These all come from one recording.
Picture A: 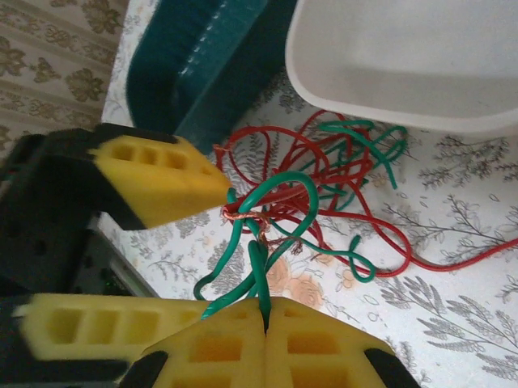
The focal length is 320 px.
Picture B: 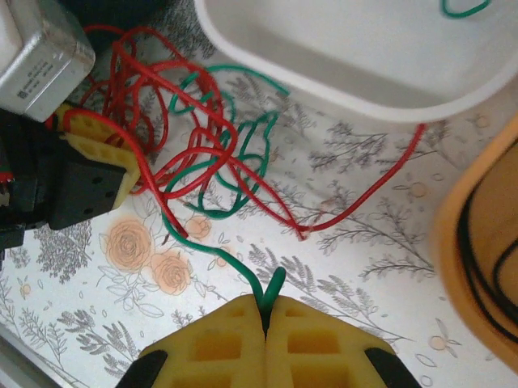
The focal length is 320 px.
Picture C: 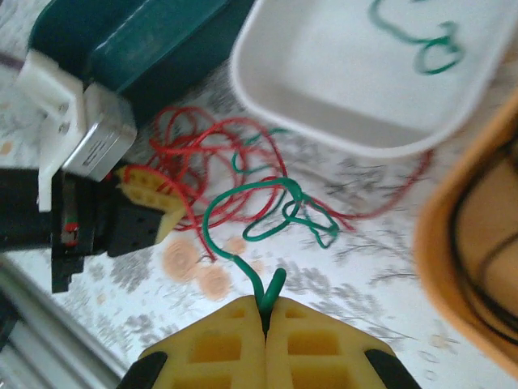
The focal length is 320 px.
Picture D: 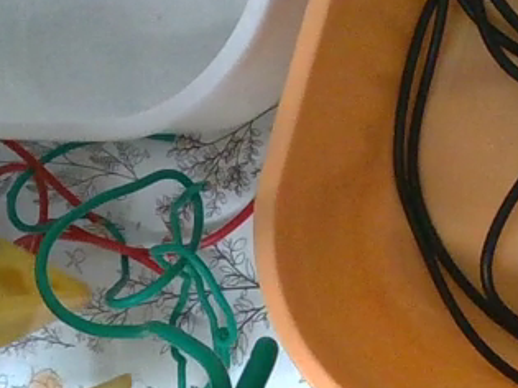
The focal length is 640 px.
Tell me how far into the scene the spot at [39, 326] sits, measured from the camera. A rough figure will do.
200 mm
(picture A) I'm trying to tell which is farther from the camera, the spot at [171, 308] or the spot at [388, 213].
The spot at [388, 213]
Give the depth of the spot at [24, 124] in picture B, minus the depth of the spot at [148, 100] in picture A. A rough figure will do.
-229 mm
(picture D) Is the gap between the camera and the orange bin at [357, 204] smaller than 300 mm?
Yes
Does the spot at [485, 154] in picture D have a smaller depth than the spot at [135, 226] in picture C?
Yes
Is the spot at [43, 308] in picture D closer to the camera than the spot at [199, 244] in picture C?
Yes
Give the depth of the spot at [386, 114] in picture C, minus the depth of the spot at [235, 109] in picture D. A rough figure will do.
49 mm
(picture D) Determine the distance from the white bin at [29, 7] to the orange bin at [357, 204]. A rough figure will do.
171 mm
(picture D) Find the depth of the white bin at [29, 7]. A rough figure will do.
269 mm
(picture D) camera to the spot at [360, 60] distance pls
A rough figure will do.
171 mm
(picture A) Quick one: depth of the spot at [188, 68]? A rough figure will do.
404 mm
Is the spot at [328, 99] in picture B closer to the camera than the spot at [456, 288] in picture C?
Yes
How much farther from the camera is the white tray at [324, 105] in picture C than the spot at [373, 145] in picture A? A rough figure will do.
42 mm
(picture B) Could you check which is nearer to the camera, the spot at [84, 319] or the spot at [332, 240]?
The spot at [332, 240]
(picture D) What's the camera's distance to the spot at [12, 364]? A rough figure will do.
267 mm
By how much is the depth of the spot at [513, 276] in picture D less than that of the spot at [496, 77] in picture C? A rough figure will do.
38 mm
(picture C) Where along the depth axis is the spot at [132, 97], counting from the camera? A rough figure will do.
281 mm
